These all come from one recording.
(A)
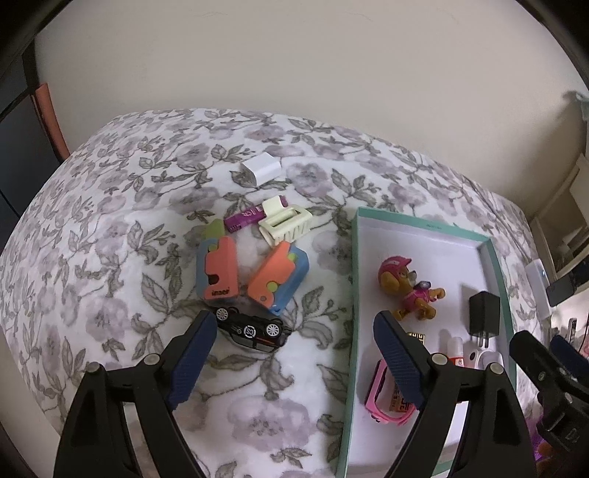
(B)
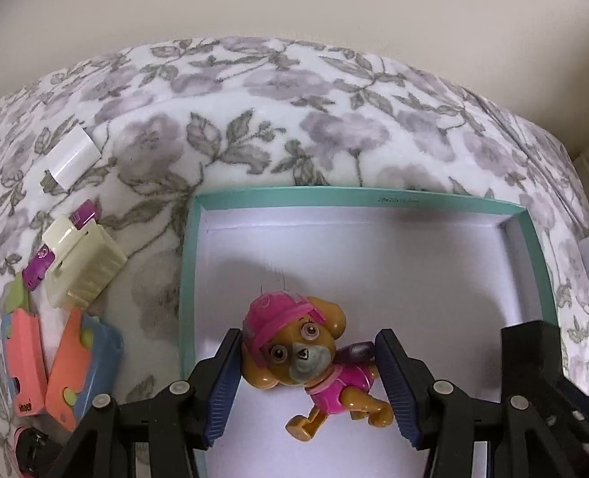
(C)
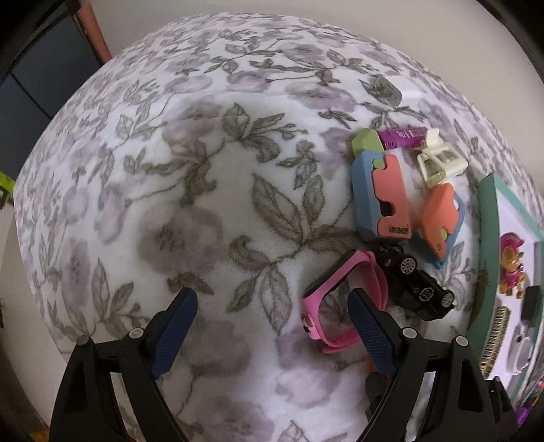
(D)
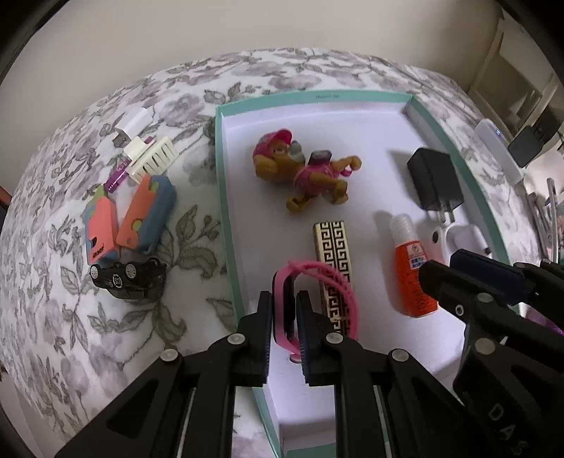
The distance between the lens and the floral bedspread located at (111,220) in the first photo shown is 0.255 m.
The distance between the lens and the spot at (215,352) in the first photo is 0.187 m.
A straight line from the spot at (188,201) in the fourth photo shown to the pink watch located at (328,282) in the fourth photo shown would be 0.133 m long.
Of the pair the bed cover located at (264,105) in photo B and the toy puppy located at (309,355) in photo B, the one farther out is the bed cover.
